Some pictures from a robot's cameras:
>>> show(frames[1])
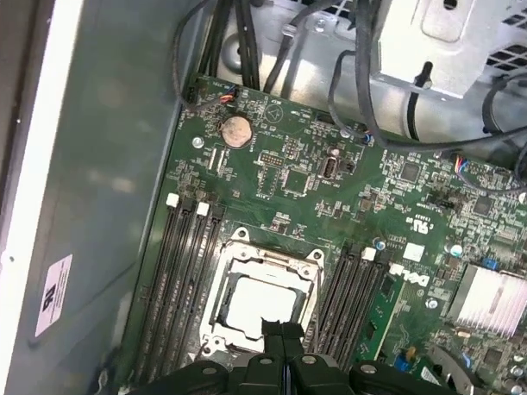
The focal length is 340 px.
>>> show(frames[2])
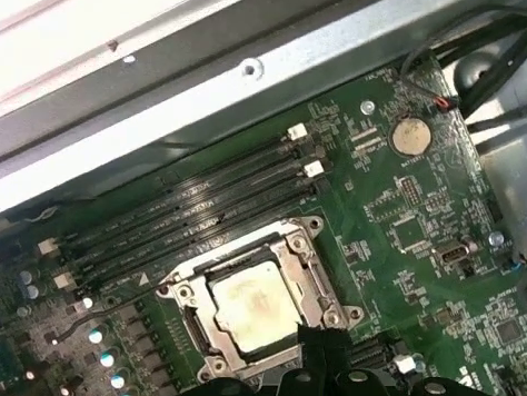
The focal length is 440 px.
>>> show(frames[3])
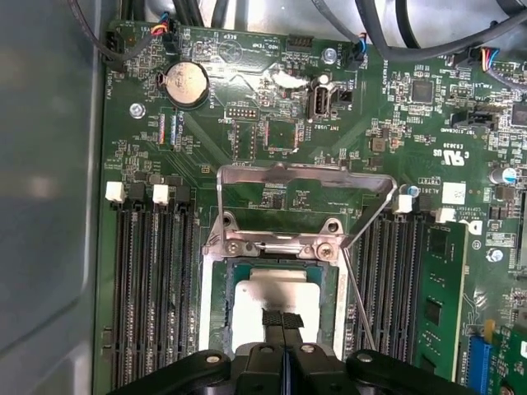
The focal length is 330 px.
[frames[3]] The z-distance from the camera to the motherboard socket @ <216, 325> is one hundred sixty-seven millimetres.
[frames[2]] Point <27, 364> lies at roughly two hundred seventy-five millimetres from the camera.
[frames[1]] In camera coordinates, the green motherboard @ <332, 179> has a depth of two hundred forty millimetres.
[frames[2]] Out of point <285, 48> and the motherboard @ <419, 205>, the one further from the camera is the motherboard @ <419, 205>.
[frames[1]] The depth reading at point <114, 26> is one hundred twenty-one millimetres.
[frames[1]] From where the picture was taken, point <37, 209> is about ninety millimetres away.
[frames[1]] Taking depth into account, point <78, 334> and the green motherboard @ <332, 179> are one hundred seventy-nine millimetres apart.
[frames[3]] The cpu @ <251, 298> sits one hundred sixty-three millimetres from the camera.
